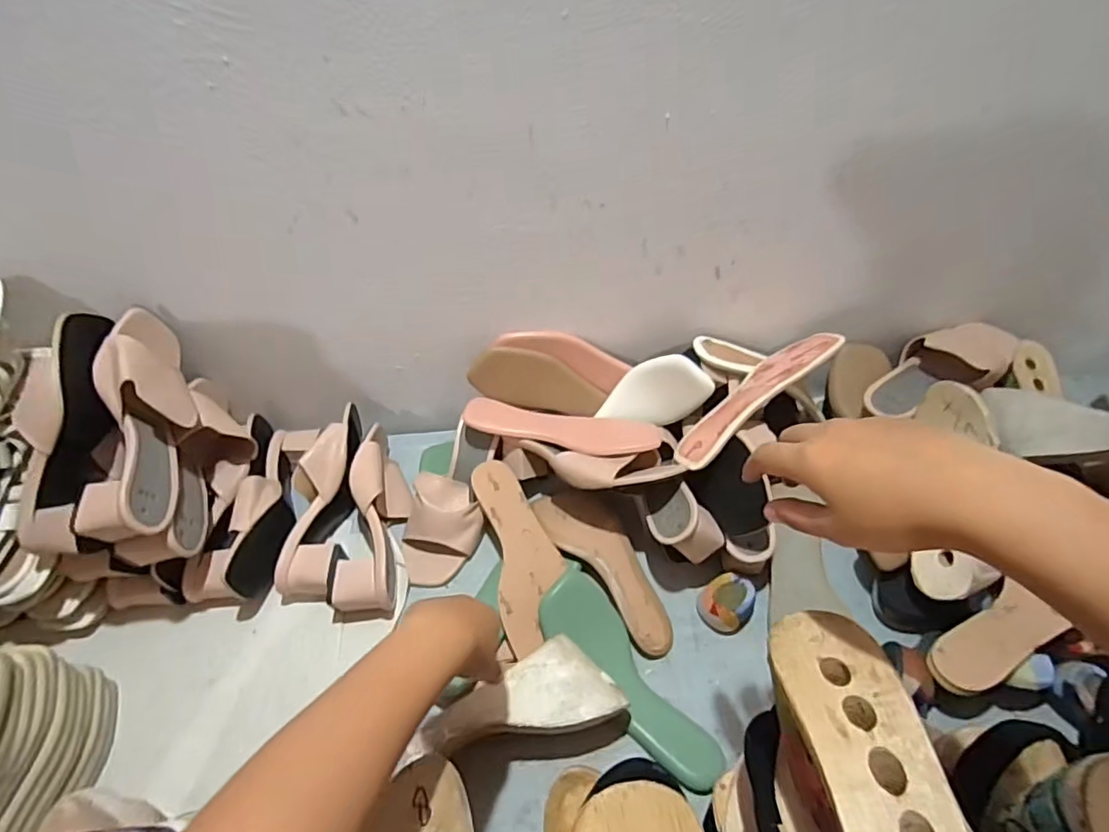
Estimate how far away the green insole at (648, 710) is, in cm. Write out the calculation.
Opposite edges: (551, 587), (718, 779)
Physical size ~ 25.9 cm
Apparent size = sqrt((718 - 551)**2 + (779 - 587)**2) = 254 px
Focal length ~ 560 px
Distance from the camera = focal length * physical size / apparent size = 560 * 25.9 / 254 = 57.1 cm
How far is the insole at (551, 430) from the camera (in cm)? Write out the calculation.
Opposite edges: (461, 414), (661, 445)
Physical size ~ 25.3 cm
Apparent size = sqrt((661 - 461)**2 + (445 - 414)**2) = 202 px
Distance from the camera = focal length * physical size / apparent size = 560 * 25.3 / 202 = 70.1 cm
